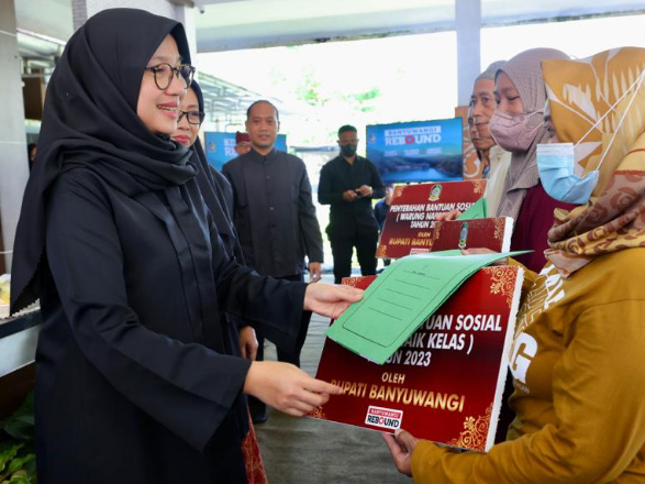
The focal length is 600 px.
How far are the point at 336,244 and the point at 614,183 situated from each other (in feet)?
16.6

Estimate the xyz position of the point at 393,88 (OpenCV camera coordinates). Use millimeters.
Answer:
(1669, -3572, 13924)

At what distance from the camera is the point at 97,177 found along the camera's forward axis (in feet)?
4.03

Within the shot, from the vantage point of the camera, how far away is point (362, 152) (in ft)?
41.3

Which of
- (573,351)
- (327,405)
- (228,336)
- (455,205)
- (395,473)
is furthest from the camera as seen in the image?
(395,473)

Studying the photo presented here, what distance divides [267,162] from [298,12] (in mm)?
5724

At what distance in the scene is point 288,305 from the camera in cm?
148

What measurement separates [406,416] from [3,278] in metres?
2.20

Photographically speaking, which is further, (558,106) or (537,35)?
(537,35)

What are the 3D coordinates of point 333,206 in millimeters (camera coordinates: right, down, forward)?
(113, -358, 6022)

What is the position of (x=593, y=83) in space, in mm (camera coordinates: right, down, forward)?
(516, -302, 1115)

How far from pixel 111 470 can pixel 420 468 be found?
628 mm

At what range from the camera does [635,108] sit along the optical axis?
1007 millimetres

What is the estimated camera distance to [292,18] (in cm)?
931

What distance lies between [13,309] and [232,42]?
936 cm

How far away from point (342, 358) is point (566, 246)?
18.1 inches

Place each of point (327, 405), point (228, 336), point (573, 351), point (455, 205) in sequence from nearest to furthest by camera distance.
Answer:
point (573, 351), point (327, 405), point (228, 336), point (455, 205)

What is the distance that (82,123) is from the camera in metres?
1.29

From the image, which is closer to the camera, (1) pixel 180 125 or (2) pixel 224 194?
(1) pixel 180 125

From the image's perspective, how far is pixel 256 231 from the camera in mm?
4147

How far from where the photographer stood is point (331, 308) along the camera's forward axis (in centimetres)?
135

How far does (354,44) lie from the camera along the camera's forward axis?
32.3ft
